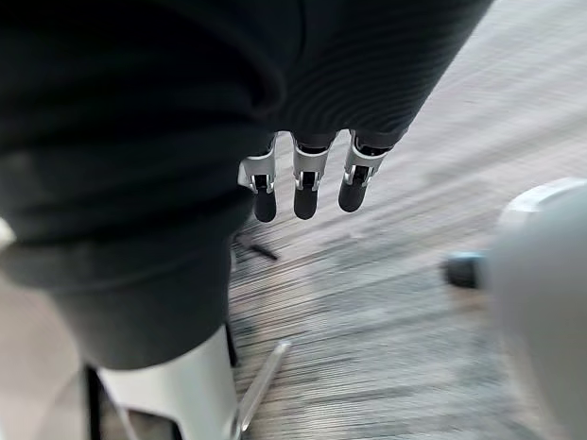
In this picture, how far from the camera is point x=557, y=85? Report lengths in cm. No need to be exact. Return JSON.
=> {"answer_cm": 53}
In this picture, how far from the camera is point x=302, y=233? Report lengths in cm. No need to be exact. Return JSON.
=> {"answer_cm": 68}
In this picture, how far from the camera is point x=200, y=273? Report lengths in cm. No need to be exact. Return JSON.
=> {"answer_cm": 6}
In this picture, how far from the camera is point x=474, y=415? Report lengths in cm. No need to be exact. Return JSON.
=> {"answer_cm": 46}
